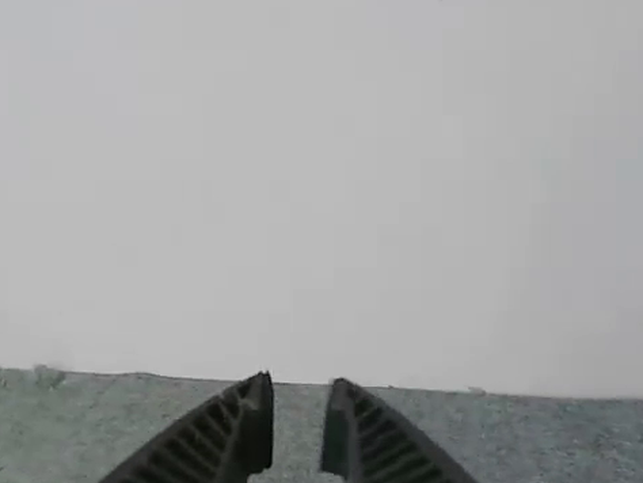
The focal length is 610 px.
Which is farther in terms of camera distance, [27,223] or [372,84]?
[27,223]

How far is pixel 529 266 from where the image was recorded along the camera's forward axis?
0.48m

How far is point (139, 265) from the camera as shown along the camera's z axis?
56.6cm

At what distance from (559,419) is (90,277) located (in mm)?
439

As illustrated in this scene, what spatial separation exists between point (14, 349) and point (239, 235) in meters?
0.30

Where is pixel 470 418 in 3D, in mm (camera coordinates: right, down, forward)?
(124, 148, 507)

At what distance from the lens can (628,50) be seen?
1.298 ft

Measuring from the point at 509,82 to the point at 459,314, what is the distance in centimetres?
19.1

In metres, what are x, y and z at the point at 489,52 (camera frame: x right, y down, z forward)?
(0.113, -0.127, 0.418)

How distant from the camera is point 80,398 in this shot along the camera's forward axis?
599 millimetres

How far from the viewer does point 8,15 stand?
494mm

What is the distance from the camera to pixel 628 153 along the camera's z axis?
0.42 metres

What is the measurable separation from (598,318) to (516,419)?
0.11m

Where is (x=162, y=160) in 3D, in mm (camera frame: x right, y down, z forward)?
(-133, -67, 516)

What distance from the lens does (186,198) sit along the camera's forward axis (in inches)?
20.68

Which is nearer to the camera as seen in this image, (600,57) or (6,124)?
(600,57)

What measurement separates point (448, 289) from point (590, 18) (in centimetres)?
22.1

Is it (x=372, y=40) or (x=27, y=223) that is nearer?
(x=372, y=40)

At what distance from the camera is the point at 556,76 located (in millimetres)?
413

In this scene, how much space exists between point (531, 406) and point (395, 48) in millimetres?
311

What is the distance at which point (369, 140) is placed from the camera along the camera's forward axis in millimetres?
464
